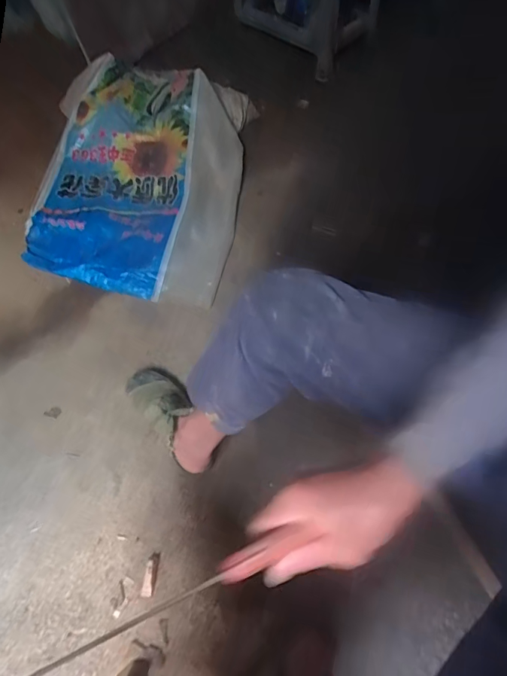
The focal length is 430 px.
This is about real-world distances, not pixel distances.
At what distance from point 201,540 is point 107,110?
1181mm

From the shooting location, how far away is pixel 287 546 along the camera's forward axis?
0.334 metres

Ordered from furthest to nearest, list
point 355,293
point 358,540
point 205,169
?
1. point 205,169
2. point 355,293
3. point 358,540

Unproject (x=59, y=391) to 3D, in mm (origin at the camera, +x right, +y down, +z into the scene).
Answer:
(-423, 115, 930)

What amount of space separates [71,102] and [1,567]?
49.53 inches

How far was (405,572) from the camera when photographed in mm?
766

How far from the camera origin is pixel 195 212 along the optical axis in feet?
3.691

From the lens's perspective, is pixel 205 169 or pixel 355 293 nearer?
pixel 355 293

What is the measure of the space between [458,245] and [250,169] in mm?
638

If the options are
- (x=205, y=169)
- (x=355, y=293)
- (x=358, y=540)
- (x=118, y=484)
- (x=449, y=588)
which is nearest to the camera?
(x=358, y=540)

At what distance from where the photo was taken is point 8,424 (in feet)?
2.939

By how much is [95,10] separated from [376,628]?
171.6 centimetres

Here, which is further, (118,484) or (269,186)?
(269,186)

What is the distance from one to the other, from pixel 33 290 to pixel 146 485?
20.88 inches

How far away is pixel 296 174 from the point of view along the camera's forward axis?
123.4 centimetres

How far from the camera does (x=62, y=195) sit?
1.170 metres

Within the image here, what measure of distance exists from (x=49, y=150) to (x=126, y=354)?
71.0cm

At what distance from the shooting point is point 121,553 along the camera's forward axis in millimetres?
795

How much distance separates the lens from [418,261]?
0.909 meters

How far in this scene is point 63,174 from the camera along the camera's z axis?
1209 millimetres

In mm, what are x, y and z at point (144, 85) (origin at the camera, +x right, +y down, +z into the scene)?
(-332, -766, 1298)

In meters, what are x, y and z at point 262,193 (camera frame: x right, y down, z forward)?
(0.025, -0.410, 1.218)

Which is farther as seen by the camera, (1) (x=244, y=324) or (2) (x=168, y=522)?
(2) (x=168, y=522)
